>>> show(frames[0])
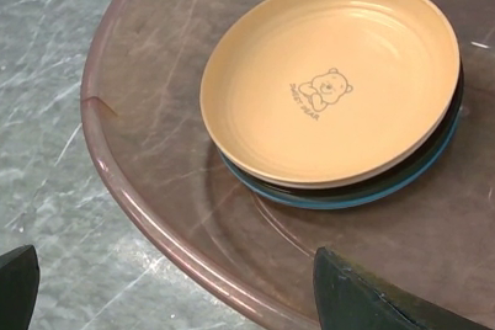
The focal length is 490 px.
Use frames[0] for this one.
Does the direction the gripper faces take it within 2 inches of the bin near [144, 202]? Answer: Nope
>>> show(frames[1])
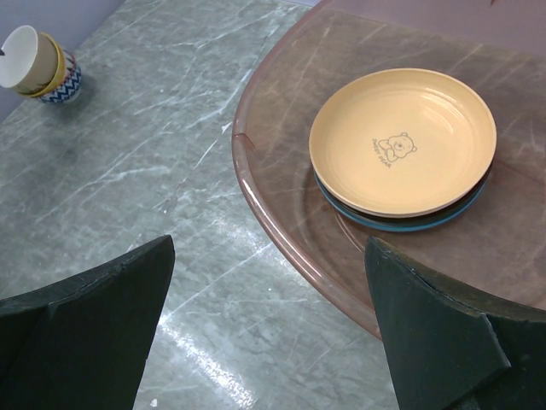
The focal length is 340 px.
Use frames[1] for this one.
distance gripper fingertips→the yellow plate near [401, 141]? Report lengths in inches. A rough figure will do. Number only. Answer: 12
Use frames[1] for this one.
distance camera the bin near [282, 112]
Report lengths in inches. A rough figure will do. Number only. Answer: 20
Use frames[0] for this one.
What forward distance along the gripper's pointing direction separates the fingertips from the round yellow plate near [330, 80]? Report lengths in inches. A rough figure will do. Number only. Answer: 10
